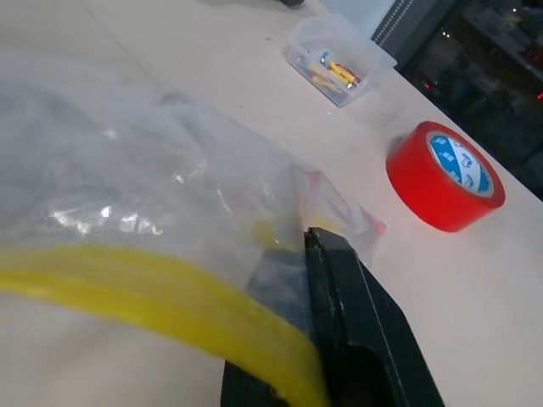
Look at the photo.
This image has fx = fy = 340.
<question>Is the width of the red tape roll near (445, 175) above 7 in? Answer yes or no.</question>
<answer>No</answer>
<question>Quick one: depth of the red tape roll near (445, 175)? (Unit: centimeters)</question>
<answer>Approx. 29 cm</answer>
